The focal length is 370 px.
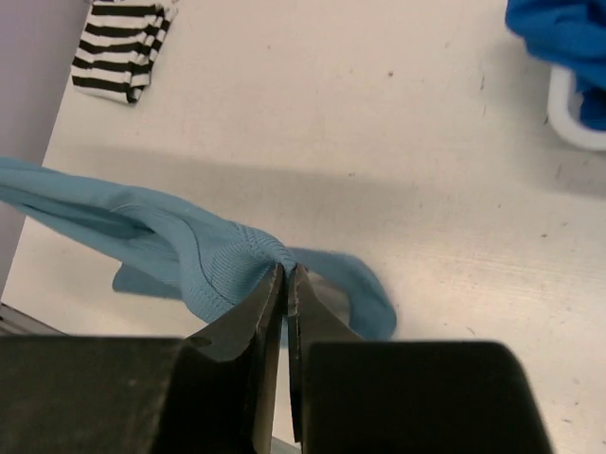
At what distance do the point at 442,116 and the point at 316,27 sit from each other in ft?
0.80

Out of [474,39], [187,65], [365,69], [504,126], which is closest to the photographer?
[504,126]

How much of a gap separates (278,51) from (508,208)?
0.40 metres

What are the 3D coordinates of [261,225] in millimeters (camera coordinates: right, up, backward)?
(-58, 10, -521)

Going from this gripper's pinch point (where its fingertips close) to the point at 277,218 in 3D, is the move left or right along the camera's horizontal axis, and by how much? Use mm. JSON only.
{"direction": "left", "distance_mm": 29}

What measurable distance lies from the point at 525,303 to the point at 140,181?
0.60 meters

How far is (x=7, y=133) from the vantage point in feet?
2.49

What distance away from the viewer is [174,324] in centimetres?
55.2

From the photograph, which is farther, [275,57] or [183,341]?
[275,57]

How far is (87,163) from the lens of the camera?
2.343 ft

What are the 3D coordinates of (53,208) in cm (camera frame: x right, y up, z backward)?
(-18.6, 1.8, -27.4)

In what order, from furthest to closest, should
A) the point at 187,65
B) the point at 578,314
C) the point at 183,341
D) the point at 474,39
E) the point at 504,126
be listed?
the point at 187,65 > the point at 474,39 > the point at 504,126 > the point at 578,314 > the point at 183,341

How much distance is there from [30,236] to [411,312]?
0.76 meters

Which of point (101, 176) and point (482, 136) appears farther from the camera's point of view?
point (101, 176)

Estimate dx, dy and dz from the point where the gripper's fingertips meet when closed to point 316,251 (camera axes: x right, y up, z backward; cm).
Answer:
(2.3, -0.7, -32.8)

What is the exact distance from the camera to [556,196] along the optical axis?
0.38 meters

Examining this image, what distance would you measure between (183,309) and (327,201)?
0.27 meters

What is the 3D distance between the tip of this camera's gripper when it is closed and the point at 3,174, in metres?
0.26

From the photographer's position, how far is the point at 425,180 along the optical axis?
43.9 cm

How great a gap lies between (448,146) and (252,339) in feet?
1.38

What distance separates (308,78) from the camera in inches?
21.10

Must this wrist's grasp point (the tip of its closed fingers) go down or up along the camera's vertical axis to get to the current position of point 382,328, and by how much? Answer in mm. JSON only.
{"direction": "down", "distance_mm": 92}

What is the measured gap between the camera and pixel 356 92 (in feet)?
1.64

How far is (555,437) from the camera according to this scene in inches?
13.45

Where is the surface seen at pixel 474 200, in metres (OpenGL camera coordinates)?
(0.191, 0.035, -0.411)

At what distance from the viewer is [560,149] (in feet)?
1.26

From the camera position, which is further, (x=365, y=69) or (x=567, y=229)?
(x=365, y=69)
